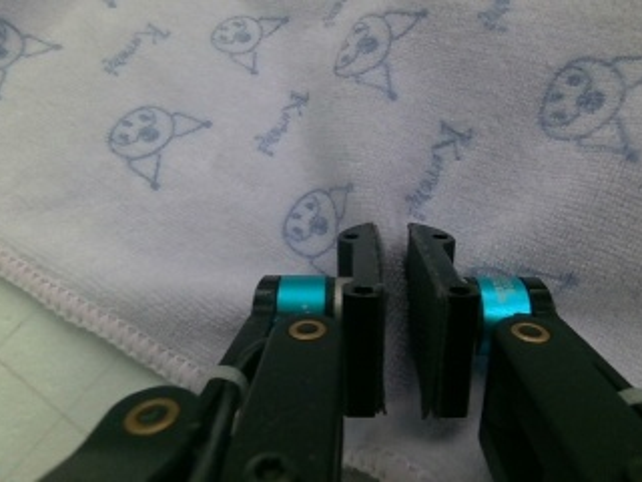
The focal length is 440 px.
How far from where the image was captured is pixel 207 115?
0.451ft

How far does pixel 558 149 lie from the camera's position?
0.105 meters

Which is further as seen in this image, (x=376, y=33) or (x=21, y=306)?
(x=376, y=33)

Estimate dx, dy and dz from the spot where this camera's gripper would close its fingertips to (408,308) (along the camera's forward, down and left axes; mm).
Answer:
(-16, 8, -2)

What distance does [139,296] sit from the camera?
99mm

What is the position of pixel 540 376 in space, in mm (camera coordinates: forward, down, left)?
(59, 19, -31)

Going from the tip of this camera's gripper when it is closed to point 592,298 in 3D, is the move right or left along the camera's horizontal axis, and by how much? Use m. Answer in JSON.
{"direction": "right", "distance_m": 0.044}

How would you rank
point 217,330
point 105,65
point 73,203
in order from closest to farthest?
point 217,330, point 73,203, point 105,65

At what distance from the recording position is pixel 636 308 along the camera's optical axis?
92mm

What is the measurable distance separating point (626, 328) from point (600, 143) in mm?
43

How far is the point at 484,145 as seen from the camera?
0.378 ft

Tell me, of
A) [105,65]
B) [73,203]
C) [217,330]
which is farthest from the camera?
[105,65]

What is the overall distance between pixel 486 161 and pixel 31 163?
12.5 cm

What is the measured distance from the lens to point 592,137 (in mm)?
101

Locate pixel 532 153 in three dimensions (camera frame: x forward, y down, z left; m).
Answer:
(0.108, -0.022, -0.055)

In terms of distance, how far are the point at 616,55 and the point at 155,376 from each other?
0.134 metres

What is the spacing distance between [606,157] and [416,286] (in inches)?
2.17

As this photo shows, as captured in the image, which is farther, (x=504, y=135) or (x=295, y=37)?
(x=295, y=37)

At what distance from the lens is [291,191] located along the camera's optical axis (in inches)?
4.73

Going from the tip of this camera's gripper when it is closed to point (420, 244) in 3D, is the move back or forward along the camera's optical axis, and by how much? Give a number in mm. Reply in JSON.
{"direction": "back", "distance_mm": 20}

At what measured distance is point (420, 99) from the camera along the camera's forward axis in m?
0.126

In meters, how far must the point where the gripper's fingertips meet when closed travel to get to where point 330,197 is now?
0.024

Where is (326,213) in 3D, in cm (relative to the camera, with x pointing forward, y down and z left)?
(11.4, -0.7, -0.2)

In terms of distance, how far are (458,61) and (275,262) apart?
0.259ft

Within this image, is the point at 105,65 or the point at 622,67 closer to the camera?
the point at 622,67

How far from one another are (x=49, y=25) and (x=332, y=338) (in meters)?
0.152

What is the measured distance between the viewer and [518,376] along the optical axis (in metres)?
0.060
